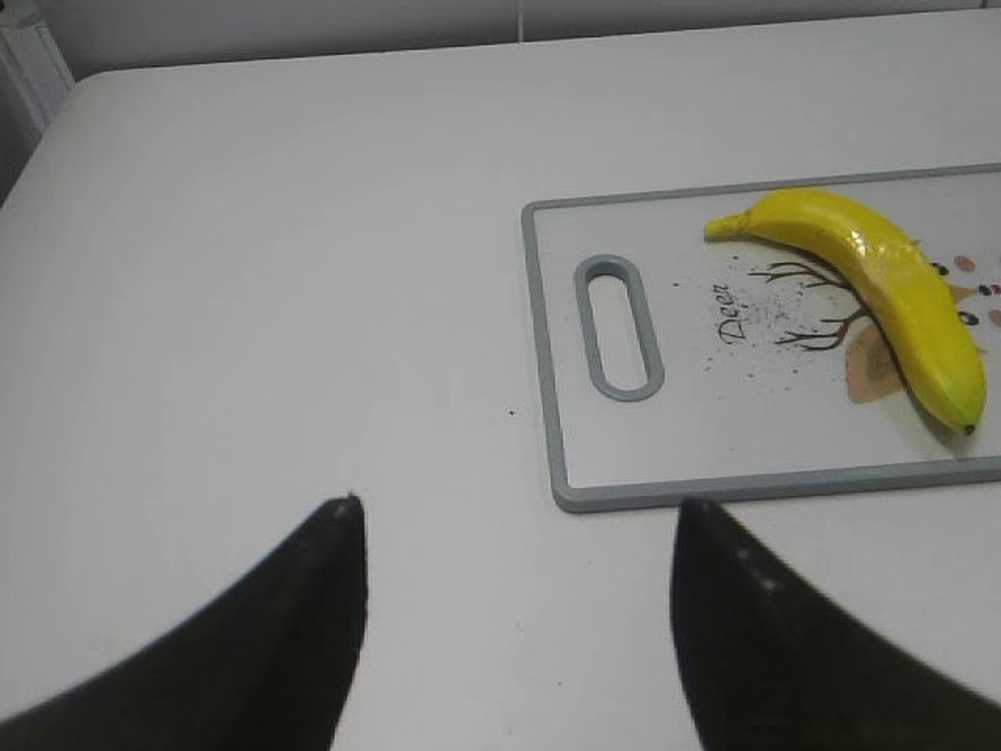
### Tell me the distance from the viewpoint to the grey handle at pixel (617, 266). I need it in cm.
47.3 cm

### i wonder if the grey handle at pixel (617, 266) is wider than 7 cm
no

